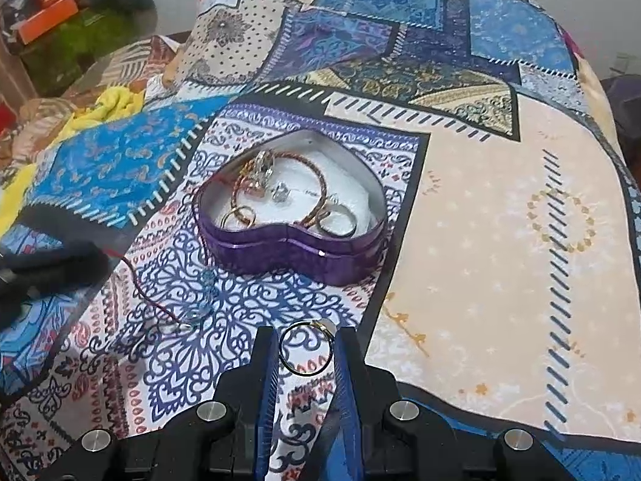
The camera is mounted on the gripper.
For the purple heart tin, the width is 0.101 metres.
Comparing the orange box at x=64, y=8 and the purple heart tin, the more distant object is the orange box.
